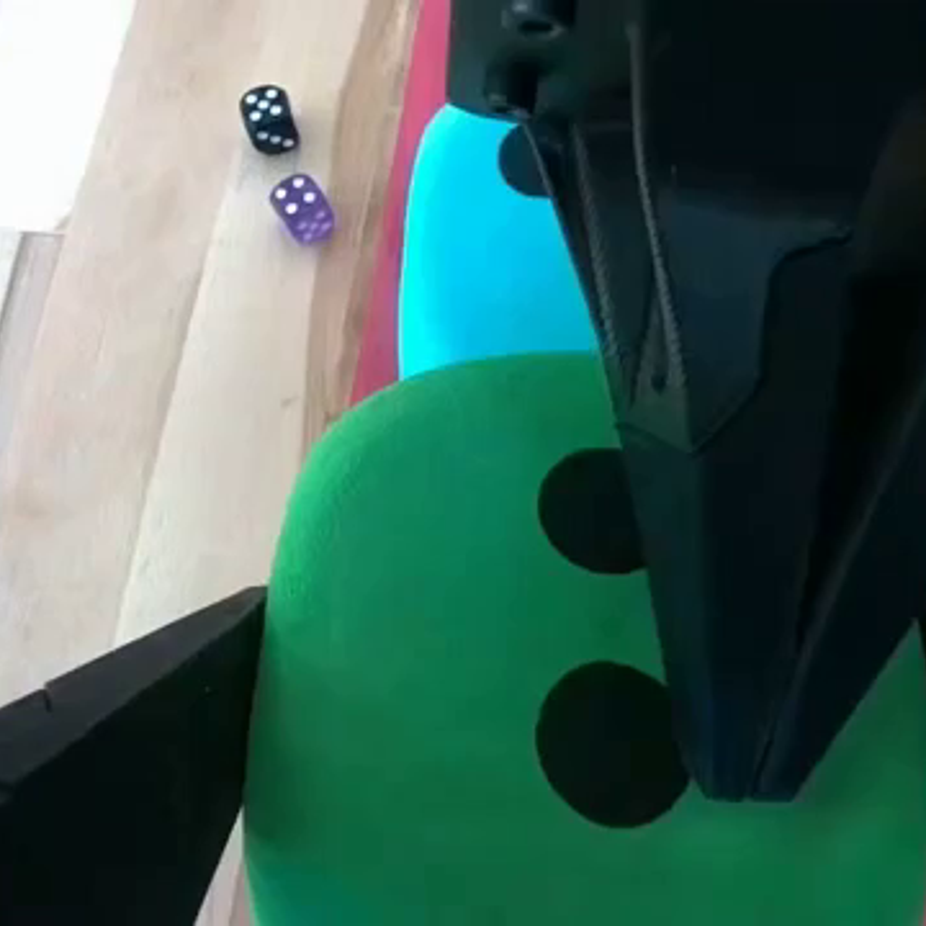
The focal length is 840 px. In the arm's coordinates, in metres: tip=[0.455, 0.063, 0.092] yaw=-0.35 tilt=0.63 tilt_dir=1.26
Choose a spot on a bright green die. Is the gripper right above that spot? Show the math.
Bright green die: pixel (585, 672)
Spot straight below the gripper: (590, 615)
Gap right in the image ~ -0.002 m
Gap up in the image ~ -0.008 m
Image right, in the arm's axes = (cos(yaw), sin(yaw)) = (cos(-0.35), sin(-0.35)) = (0.939, -0.343)
Image up, in the arm's axes = (-sin(yaw), cos(yaw)) = (0.343, 0.939)
Move = gap right * image right + gap up * image up = -0.002 * (0.939, -0.343) + (-0.008) * (0.343, 0.939) = (-0.005, -0.007) m
New position = tip + move = (0.455, 0.063) + (-0.005, -0.007) = (0.450, 0.056) m
Distance to move = sqrt((-0.005)**2 + (-0.007)**2) = 0.009 m
Lined up (within 0.02 m)? 0.009 < 0.02, so yes
